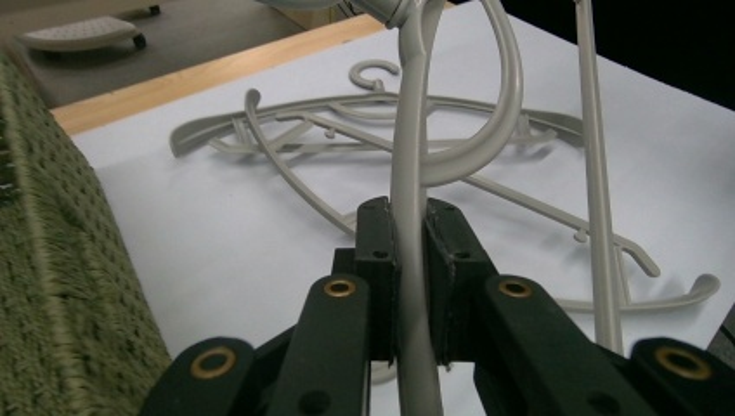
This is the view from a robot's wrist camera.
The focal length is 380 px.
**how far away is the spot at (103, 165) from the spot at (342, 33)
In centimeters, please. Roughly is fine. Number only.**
37

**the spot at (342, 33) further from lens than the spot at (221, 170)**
Yes

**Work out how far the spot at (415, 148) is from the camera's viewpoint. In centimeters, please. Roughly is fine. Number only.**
10

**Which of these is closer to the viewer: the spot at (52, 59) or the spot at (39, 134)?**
spot at (39, 134)

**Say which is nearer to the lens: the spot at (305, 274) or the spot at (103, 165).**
spot at (305, 274)

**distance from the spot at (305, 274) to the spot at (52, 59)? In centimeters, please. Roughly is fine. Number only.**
189

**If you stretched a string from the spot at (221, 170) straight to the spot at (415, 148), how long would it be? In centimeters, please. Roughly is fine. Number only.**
30

